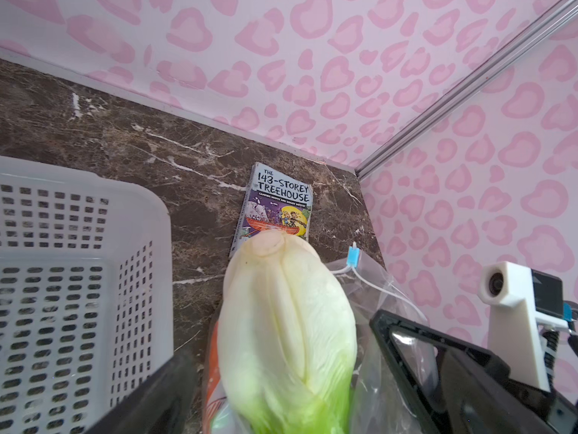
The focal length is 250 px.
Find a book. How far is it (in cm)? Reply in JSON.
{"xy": [278, 198], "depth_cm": 49.1}
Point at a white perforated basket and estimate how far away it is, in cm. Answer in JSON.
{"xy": [68, 331], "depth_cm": 25.4}
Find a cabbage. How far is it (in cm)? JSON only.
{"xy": [286, 334], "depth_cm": 15.7}
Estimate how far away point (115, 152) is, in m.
0.361
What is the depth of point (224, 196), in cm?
44.6
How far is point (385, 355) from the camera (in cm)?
18.8
